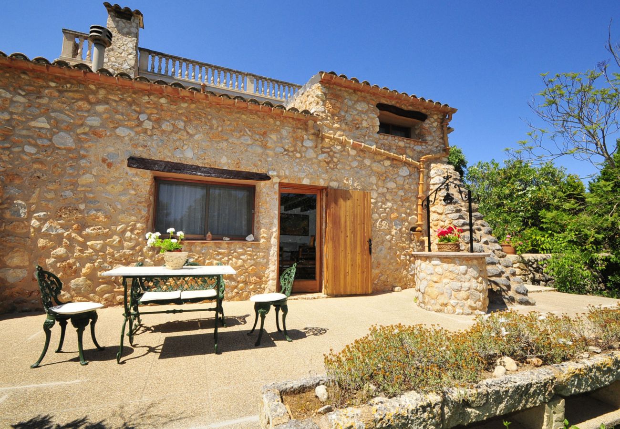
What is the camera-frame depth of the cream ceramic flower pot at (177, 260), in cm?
339.3
